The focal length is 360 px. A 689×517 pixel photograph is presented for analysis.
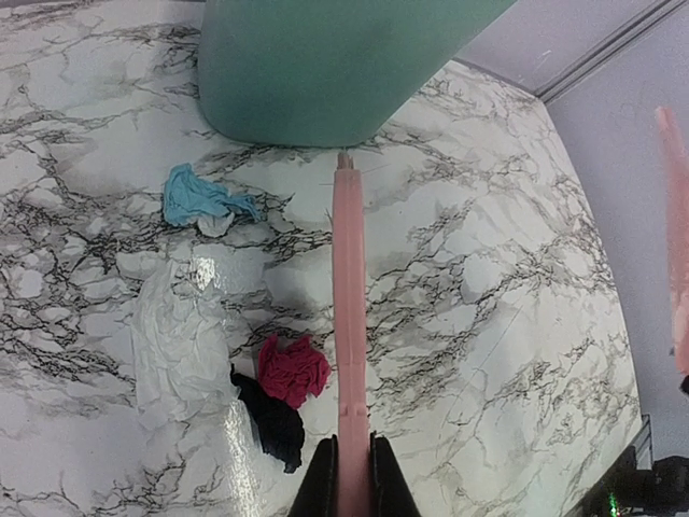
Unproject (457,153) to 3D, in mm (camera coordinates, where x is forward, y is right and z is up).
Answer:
(434, 134, 142)

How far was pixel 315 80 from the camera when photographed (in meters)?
0.229

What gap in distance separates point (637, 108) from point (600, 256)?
1.043 feet

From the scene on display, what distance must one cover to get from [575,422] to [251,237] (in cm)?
45.9

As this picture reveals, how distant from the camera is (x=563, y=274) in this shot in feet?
1.543

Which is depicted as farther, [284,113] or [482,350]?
[482,350]

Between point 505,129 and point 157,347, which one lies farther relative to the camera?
point 505,129

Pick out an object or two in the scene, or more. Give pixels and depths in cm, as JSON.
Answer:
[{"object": "table", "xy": [484, 324], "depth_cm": 36.4}, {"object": "brush", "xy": [348, 302], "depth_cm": 11.0}]

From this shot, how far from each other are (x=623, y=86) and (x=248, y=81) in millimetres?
735

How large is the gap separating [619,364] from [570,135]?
0.487 m

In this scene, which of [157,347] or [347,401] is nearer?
[347,401]

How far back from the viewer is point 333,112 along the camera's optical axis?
273 millimetres

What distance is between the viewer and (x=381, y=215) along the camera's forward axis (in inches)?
13.58

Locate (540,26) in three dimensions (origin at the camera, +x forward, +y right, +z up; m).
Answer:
(0.491, 0.338, 0.426)

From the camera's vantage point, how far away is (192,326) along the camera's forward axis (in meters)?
0.238

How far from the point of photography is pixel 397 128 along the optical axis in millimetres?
398

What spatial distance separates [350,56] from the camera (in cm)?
21.0

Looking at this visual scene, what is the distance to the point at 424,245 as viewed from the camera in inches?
14.12
